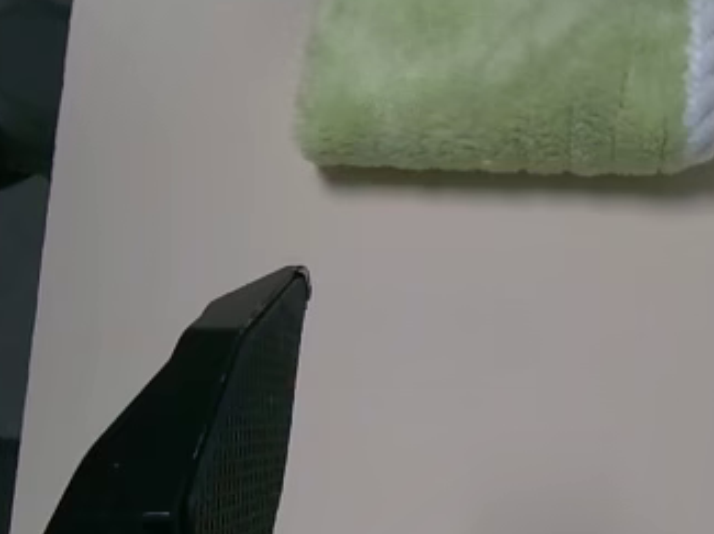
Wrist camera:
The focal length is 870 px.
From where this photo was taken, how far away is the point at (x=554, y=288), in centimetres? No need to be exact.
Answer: 24 centimetres from the camera.
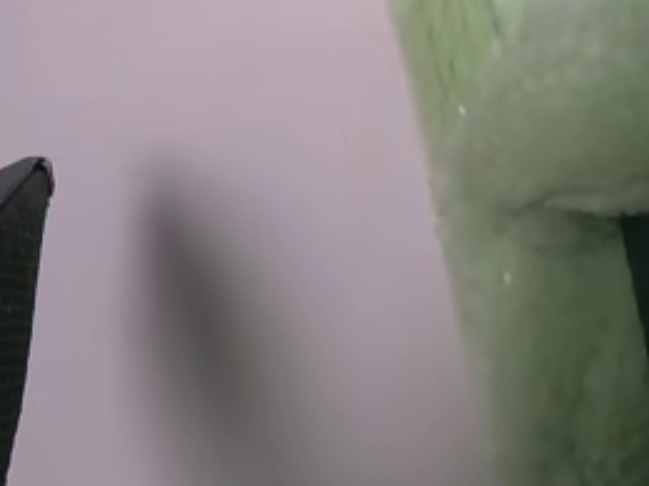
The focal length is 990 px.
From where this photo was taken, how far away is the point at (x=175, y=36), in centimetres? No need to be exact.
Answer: 17 centimetres from the camera.
